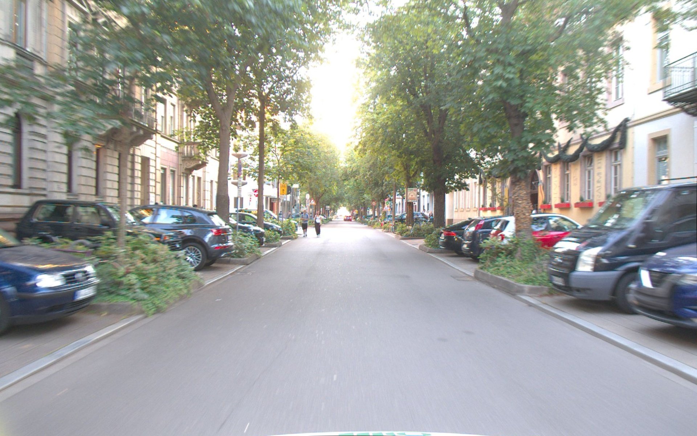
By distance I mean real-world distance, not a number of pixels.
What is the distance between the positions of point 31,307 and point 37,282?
0.39 metres

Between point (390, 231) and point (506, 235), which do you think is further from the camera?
point (390, 231)

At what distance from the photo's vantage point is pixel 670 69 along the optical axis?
18.2 metres

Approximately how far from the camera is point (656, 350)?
6889 millimetres

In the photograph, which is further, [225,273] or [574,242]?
[225,273]

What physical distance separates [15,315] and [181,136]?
94.5ft

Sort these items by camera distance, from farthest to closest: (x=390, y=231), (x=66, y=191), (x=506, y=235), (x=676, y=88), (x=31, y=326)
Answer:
1. (x=390, y=231)
2. (x=66, y=191)
3. (x=676, y=88)
4. (x=506, y=235)
5. (x=31, y=326)

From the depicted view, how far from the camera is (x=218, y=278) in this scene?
15.0m

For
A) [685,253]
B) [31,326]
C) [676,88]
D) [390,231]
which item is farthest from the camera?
[390,231]

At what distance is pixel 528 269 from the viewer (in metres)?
13.9

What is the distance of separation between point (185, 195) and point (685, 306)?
32.3 metres

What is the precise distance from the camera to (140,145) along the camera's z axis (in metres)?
26.0

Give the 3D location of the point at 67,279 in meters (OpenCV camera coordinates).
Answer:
(-3.63, 0.79, 7.42)

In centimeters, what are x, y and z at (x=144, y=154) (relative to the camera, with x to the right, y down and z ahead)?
(-1010, -275, 2818)

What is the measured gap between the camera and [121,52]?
8.25 meters

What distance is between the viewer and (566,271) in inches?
379

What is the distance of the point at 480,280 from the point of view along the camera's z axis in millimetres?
14634

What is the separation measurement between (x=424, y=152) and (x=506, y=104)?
11.9 meters

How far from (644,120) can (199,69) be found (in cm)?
1549

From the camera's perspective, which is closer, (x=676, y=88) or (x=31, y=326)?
(x=31, y=326)

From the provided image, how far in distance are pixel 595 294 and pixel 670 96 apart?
9.78 m

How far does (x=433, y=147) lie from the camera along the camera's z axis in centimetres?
2440

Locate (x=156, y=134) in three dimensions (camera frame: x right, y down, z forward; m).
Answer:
(-10.10, -3.91, 29.95)
